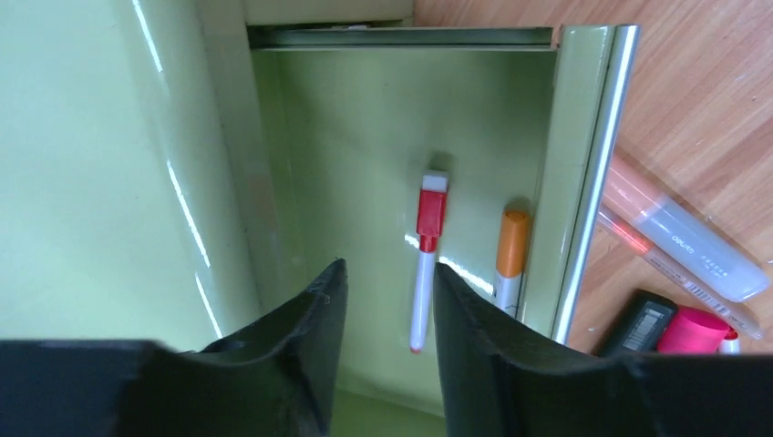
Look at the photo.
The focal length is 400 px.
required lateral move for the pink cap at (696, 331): right
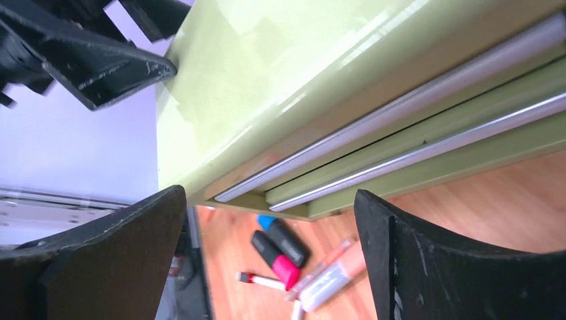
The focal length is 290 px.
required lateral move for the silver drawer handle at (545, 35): right
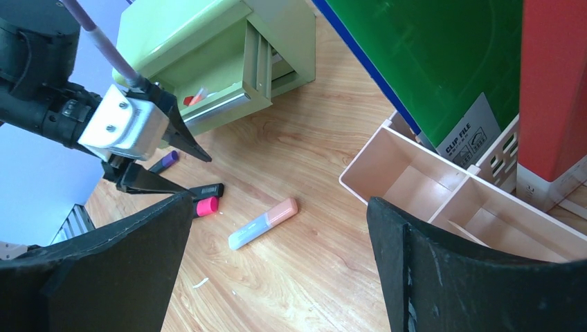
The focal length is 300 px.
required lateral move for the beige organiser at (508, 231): right
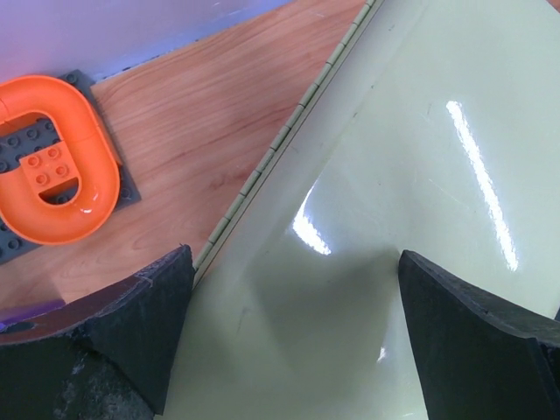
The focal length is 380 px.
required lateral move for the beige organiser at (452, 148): right
